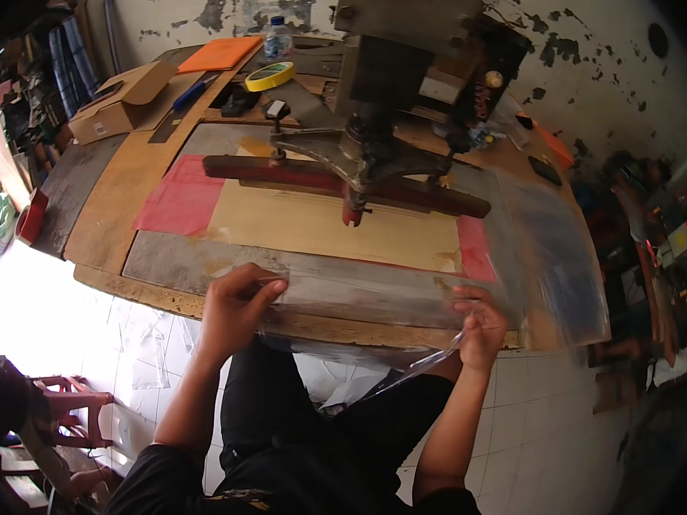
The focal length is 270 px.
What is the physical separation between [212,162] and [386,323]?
1.197ft

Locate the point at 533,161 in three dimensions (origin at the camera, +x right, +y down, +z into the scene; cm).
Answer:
(63.8, -31.9, 67.2)

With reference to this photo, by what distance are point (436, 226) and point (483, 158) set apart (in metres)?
0.322

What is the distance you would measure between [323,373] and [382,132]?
110.9 centimetres

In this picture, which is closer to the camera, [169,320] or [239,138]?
[239,138]

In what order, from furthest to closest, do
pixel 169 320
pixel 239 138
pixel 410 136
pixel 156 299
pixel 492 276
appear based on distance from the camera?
pixel 169 320 > pixel 410 136 > pixel 239 138 > pixel 492 276 > pixel 156 299

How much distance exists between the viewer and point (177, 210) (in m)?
0.406

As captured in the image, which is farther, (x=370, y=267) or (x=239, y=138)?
(x=239, y=138)

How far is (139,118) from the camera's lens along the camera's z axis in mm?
498

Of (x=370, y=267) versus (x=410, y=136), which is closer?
(x=370, y=267)

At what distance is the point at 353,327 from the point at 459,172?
1.456 feet

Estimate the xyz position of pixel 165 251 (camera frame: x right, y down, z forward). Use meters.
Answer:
(-0.295, -0.010, 0.368)

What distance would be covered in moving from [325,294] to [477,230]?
332 mm

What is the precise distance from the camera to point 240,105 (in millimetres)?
524

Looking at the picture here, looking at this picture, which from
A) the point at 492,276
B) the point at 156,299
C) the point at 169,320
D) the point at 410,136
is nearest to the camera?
the point at 156,299

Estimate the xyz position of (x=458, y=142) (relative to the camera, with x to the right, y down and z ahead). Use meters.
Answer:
(0.153, -0.150, 0.302)

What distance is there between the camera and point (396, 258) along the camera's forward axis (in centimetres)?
43.2

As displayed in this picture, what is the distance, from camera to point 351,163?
0.321 meters

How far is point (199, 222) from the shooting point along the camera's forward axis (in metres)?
0.403

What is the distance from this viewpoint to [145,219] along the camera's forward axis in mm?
386

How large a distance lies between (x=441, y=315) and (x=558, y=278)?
361 millimetres

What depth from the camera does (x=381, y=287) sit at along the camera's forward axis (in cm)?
40.7

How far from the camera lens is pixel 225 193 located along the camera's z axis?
436mm
